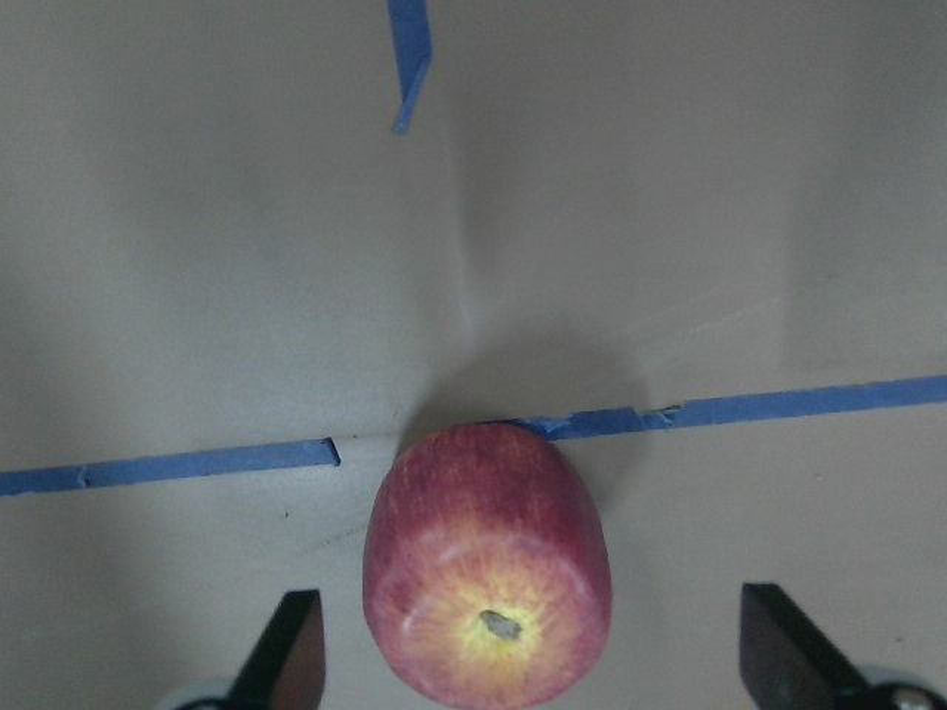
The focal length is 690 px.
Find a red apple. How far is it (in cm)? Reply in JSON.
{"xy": [489, 580], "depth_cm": 17.4}
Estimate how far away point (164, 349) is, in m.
0.216
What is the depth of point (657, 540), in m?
0.240
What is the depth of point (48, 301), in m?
0.211
